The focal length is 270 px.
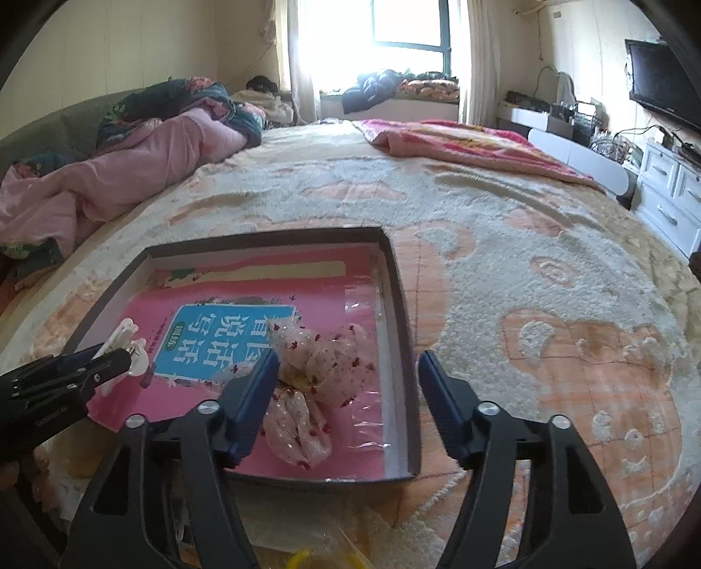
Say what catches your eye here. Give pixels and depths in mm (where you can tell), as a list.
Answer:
- pink book (210, 333): 204 mm
- white dresser (670, 188)
- dark-rimmed shallow box (401, 307): 176 mm

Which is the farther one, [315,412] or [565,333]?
[565,333]

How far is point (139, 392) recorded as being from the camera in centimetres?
15.6

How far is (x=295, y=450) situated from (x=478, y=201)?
1.470ft

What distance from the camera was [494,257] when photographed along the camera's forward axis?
281mm

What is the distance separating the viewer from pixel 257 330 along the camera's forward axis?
207mm

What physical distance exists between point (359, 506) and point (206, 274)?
0.275 meters

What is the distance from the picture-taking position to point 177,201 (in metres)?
0.515

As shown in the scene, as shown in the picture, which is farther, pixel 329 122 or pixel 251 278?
pixel 329 122

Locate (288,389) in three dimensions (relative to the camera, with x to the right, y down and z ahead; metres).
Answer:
(-0.033, 0.057, 0.142)

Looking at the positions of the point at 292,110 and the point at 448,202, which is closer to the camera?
the point at 448,202

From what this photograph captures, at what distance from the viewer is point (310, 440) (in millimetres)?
114

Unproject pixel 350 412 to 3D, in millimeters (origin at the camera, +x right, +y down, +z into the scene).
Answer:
(2, 77, 152)

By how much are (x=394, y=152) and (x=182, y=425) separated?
2.227 ft

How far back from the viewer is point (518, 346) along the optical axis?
0.593 feet

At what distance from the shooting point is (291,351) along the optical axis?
0.154 metres

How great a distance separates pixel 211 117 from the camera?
789 mm

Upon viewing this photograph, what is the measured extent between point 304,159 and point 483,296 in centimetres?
60.5
